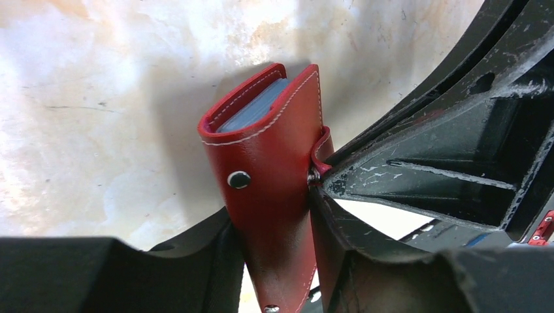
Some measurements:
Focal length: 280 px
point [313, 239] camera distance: 5 in
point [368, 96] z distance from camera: 7 in
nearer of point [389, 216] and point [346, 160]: Point [346, 160]
